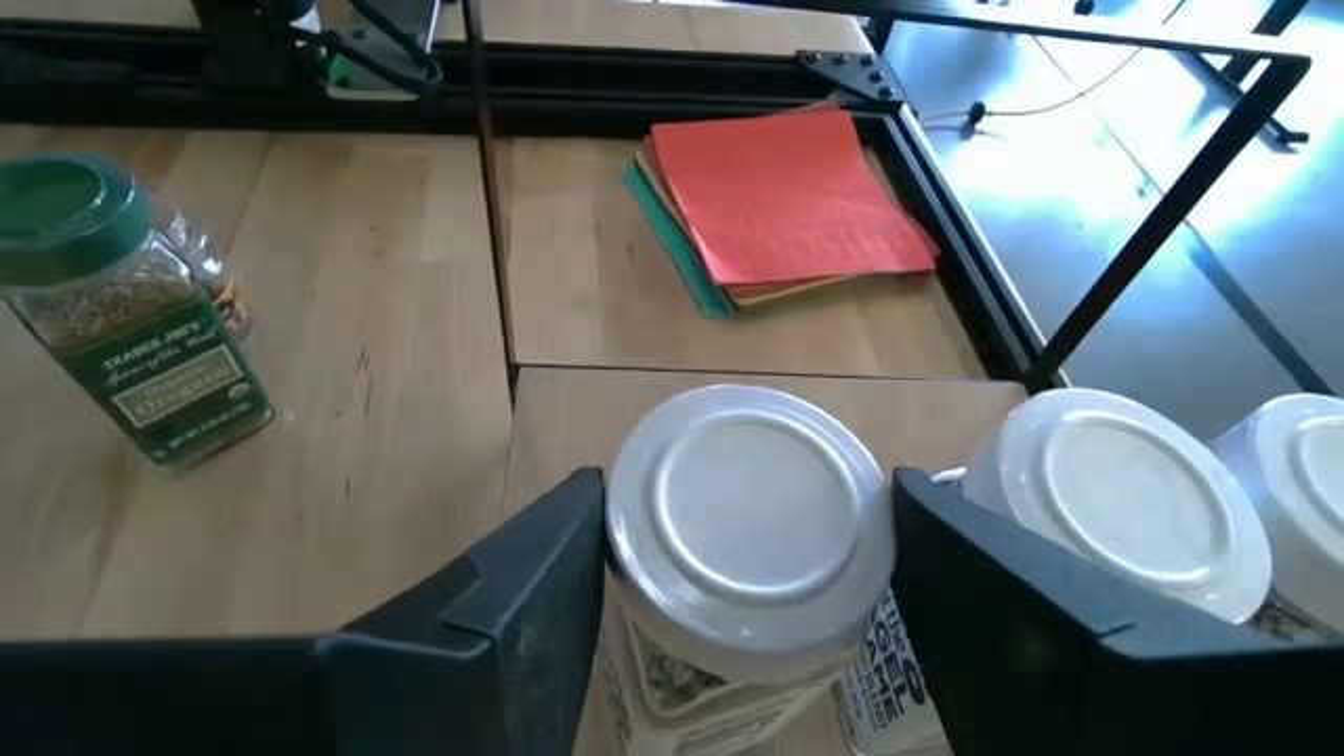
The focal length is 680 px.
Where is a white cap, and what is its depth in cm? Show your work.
Pixel: (748, 502)
Edge pixels: (750, 387), (750, 681)
Size in pixels = 681 − 387 = 294 px
Real size ≈ 4.4 cm
Distance = focal length × real size / size in pixels = 680 × 4.4 / 294 = 10.2 cm
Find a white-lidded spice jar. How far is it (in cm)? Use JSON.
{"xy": [1282, 450], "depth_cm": 12.1}
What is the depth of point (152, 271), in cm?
20.0
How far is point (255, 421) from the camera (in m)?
0.26
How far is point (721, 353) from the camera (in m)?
0.32
